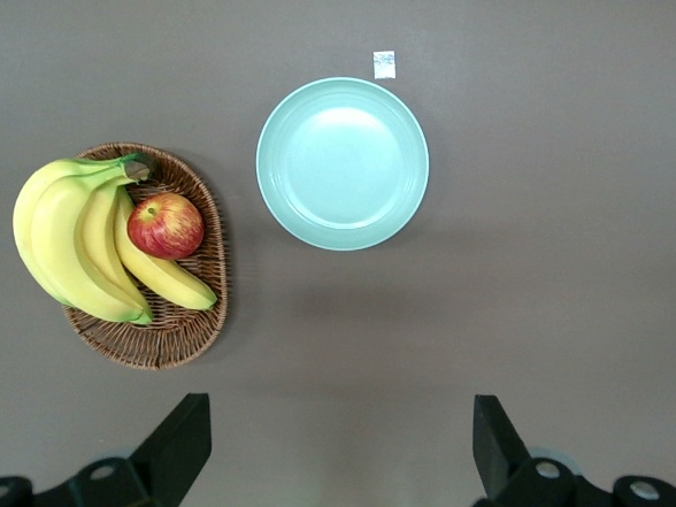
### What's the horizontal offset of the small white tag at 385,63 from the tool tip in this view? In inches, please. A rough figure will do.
1 in right.

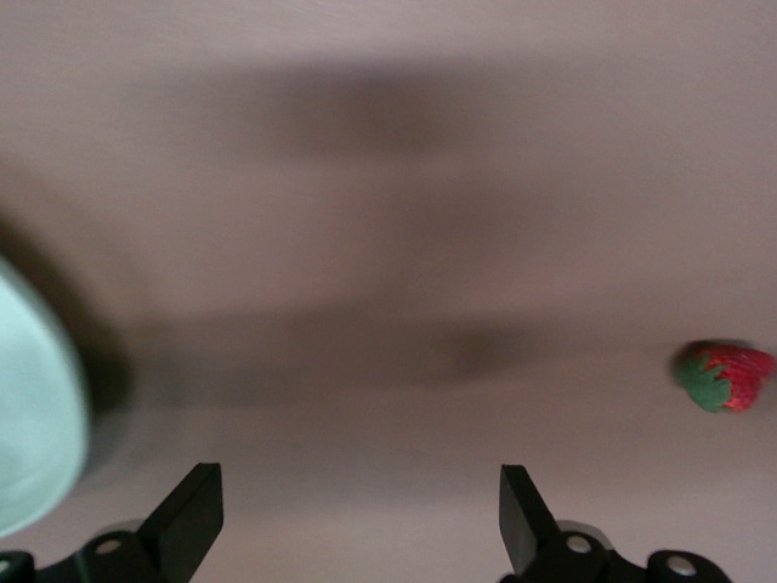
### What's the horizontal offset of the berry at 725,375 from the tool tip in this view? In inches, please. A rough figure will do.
7 in right.

